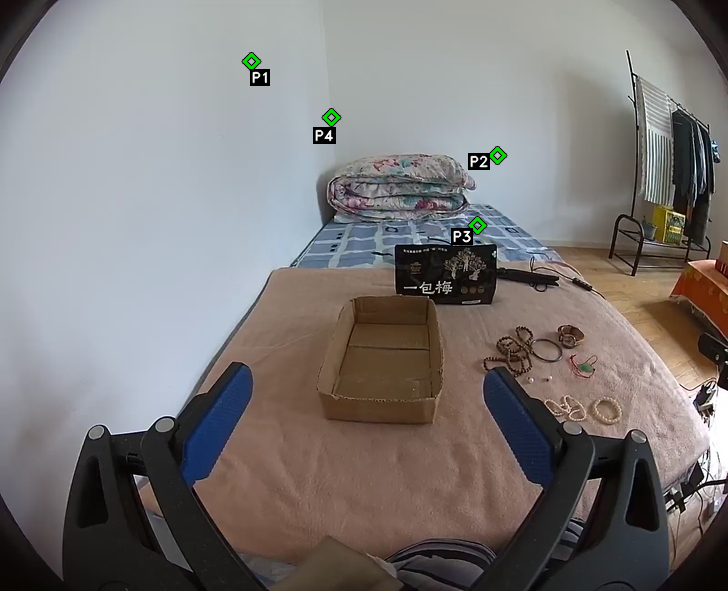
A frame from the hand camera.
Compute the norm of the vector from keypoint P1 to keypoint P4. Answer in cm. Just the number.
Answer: 113.1
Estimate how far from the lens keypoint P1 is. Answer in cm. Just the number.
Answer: 55.9
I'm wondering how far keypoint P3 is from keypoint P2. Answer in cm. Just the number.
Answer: 77.0
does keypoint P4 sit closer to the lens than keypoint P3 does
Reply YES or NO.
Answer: NO.
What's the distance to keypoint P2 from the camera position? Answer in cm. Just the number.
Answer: 160.2
